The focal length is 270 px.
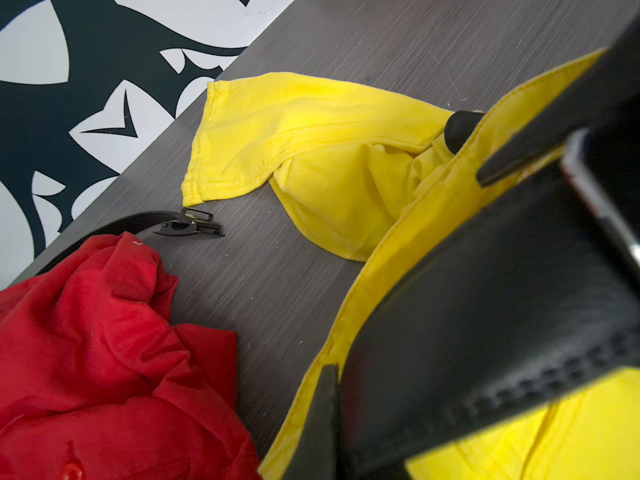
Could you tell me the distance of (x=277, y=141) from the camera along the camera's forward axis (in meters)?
0.293

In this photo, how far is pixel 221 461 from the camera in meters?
0.179

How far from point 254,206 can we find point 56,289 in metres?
0.177

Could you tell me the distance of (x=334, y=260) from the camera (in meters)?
0.268

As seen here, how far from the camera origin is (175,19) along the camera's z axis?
1.366 feet

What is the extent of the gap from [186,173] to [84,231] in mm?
185

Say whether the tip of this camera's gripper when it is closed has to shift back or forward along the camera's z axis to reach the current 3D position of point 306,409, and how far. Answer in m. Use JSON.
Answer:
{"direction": "back", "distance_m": 0.021}

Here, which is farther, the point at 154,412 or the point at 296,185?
the point at 296,185

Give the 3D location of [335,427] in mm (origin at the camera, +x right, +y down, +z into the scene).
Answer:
(4, 43, 67)

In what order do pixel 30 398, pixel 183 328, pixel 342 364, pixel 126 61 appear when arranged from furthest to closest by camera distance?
1. pixel 126 61
2. pixel 183 328
3. pixel 30 398
4. pixel 342 364

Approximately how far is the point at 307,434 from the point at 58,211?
0.544 meters

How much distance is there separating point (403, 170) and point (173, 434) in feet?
0.818

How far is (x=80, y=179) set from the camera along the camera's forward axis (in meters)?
0.436

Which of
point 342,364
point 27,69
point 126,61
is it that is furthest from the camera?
point 126,61

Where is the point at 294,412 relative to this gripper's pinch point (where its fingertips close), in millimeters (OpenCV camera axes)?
(-18, 22, 22)

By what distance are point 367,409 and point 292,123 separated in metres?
0.287

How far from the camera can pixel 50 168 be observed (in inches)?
16.09

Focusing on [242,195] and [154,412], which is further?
[242,195]

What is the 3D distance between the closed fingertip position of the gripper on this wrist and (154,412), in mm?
157

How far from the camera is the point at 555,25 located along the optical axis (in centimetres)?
28.4

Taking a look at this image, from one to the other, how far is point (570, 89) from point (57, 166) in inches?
22.19

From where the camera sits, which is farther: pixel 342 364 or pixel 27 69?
pixel 27 69

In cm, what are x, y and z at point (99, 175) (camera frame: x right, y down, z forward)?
(-34.6, -9.7, 44.9)

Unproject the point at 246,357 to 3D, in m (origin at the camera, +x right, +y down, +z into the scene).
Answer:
(-0.068, 0.103, 0.262)

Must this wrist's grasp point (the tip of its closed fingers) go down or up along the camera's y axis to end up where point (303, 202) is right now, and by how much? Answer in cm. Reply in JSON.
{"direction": "up", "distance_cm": 8.2}

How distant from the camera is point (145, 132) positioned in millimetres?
460

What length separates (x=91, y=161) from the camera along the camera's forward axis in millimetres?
435
